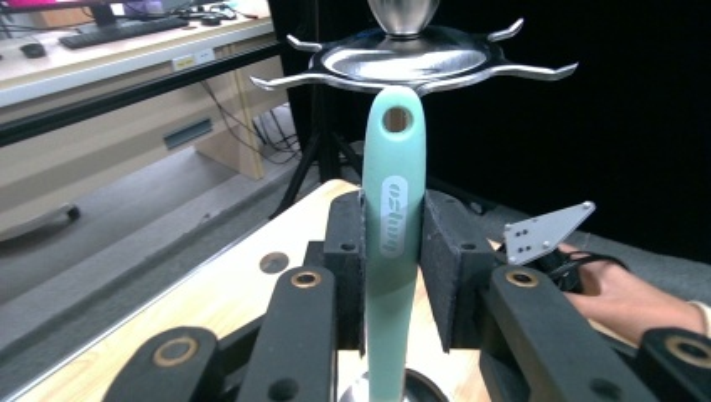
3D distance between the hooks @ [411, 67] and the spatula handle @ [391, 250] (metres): 0.07
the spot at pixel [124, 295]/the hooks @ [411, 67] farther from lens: spot at pixel [124, 295]
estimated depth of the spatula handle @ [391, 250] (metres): 0.11
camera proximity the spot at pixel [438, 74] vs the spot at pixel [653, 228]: spot at pixel [438, 74]
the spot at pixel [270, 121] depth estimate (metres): 2.12
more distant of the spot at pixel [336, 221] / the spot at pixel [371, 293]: spot at pixel [371, 293]
